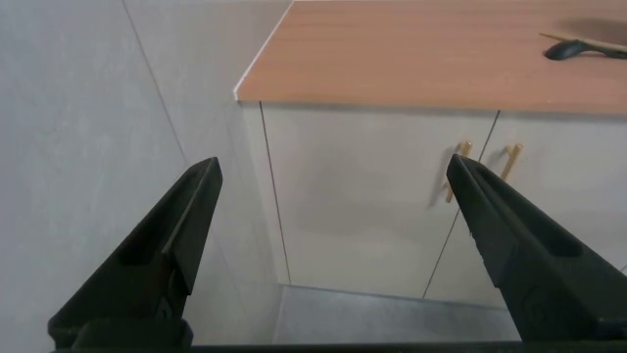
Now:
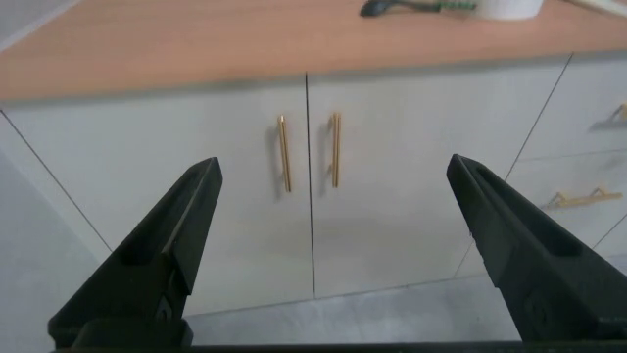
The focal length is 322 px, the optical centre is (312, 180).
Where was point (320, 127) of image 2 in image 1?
[494, 152]
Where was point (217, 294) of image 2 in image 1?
[338, 277]
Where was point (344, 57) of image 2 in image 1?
[542, 100]
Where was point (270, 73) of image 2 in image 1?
[474, 106]
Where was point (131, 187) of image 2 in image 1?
[318, 178]
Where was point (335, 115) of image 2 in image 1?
[517, 146]
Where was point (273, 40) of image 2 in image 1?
[469, 76]
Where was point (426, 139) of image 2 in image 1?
[586, 176]
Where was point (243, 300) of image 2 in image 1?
[356, 287]
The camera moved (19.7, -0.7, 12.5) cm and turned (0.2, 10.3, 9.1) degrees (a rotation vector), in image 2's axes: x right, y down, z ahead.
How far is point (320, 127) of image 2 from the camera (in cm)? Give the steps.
In image 1: (494, 152)
Lens distortion: small
Without the rotation = (494, 152) rotated by (-0.2, -10.3, -9.1) degrees = (418, 133)
Disparity in x = 418 - 320 = 98 px
Pixels from centre = 418 - 312 = 106 px
Depth = (focal length * move right - pixels from centre * move ahead) / disparity = (322 * 19.7 - 106 * 12.5) / 98 = (6343.4 - 1325) / 98 = 5018.4 / 98 = 51.2 cm
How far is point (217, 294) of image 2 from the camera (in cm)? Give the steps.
In image 1: (338, 277)
Lens distortion: small
Without the rotation = (338, 277) rotated by (-0.2, -10.3, -9.1) degrees = (295, 277)
Disparity in x = 295 - 217 = 78 px
Pixels from centre = 295 - 312 = -17 px
Depth = (focal length * move right - pixels from centre * move ahead) / disparity = (322 * 19.7 - (-17) * 12.5) / 78 = (6343.4 - (-212.5)) / 78 = 6555.9 / 78 = 84.0 cm
